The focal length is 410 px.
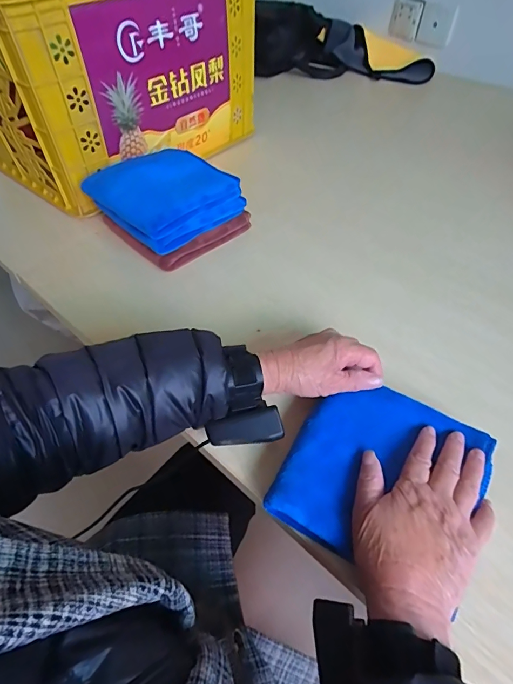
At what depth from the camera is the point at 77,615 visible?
0.534 ft

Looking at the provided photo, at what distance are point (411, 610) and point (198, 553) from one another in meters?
0.313

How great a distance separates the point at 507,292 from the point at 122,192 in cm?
56.6

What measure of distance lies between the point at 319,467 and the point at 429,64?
1.387m

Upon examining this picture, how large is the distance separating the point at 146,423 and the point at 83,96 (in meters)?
0.541

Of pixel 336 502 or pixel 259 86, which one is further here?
pixel 259 86

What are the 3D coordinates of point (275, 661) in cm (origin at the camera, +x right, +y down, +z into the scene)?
(1.9, 32.4, 41.1)

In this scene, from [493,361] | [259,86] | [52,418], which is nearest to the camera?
[52,418]

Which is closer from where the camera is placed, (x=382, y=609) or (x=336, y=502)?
(x=382, y=609)

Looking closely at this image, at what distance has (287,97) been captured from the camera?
1.275 metres

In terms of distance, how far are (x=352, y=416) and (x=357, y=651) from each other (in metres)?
0.186

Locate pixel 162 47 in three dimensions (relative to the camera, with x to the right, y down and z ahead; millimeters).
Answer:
(-157, -491, 677)

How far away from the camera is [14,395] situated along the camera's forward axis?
0.962 feet

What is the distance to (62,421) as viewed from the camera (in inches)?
12.02

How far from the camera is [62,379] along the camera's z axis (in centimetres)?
31.1

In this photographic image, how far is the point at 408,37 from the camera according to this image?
128.7cm

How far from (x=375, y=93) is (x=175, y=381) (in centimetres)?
131.4

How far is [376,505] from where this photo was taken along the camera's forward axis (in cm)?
32.2

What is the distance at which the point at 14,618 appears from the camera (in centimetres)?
14.7

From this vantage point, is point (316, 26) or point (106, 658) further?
point (316, 26)

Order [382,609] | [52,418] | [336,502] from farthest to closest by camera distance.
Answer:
1. [336,502]
2. [52,418]
3. [382,609]

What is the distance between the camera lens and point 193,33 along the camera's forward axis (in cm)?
71.6

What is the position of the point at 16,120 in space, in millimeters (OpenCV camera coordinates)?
(-389, -359, 656)
